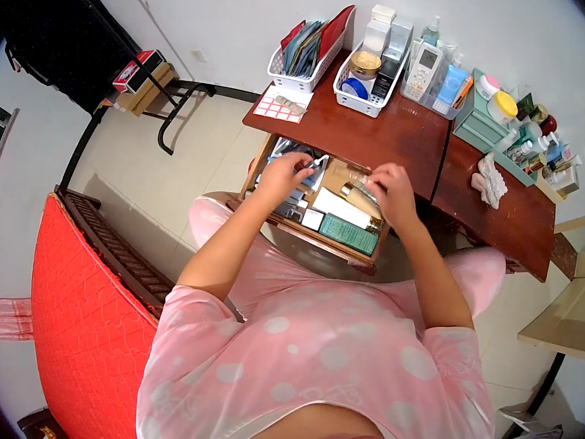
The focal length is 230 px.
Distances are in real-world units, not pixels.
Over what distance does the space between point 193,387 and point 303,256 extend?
2.513ft

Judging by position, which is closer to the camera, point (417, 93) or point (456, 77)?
point (456, 77)

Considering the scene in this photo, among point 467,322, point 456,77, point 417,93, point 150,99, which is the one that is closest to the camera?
point 467,322

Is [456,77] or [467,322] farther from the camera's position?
[456,77]

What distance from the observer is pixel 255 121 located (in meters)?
0.52

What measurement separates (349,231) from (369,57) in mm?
418

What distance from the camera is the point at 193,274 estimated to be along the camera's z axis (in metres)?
0.36

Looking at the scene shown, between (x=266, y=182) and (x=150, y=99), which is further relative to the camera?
(x=150, y=99)

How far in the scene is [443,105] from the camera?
0.43 metres

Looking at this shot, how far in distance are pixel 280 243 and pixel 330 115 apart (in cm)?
60.6

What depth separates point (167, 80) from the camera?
102.4 centimetres

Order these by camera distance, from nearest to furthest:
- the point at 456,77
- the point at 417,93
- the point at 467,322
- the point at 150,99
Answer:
the point at 467,322, the point at 456,77, the point at 417,93, the point at 150,99

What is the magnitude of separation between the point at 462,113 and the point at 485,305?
0.49m

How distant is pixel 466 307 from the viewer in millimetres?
306

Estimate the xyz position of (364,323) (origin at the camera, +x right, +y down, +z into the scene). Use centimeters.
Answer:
(9.7, 14.2, 28.1)

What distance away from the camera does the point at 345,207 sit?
55.1 cm

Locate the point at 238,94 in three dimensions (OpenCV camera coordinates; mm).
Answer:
(-275, -622, 1009)

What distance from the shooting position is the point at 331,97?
0.50m

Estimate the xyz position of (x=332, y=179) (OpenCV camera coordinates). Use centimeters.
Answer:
(10.0, -10.1, 56.6)

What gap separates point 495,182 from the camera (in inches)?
14.09

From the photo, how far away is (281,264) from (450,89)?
594 millimetres

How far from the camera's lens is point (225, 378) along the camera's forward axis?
0.642 ft

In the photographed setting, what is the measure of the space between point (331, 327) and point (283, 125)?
43.2 cm
